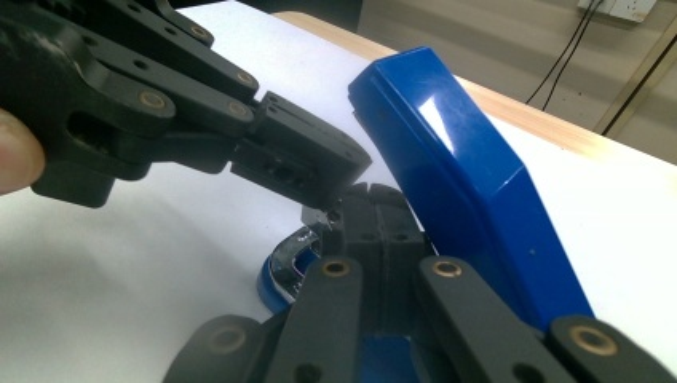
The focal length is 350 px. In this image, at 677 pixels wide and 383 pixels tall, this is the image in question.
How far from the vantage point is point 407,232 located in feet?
0.23

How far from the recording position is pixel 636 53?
1.01 meters

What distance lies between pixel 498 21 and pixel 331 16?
0.58m

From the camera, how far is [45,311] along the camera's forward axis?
125 millimetres

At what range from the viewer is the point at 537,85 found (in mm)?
1182

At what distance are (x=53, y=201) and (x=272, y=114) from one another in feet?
0.45

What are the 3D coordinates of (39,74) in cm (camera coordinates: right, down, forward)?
(-5.4, -2.1, 6.3)

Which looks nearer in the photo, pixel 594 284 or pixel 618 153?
pixel 594 284

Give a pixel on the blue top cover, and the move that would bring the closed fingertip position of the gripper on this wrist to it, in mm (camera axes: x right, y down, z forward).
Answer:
[463, 168], offset (16, -11, -44)

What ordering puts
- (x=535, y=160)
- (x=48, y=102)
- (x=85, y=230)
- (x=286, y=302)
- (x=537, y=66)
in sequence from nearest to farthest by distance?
(x=48, y=102) < (x=286, y=302) < (x=85, y=230) < (x=535, y=160) < (x=537, y=66)

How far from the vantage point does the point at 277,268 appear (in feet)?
0.42

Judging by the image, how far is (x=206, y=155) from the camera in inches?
3.58

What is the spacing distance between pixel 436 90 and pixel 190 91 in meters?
0.06

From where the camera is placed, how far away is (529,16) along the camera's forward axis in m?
1.11

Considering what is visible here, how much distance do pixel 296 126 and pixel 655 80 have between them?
135.1cm

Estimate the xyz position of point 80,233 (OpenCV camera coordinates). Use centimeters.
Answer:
(-11.3, 1.9, 15.1)

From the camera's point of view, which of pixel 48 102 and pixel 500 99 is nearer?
pixel 48 102

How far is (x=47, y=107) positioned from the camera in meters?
0.07
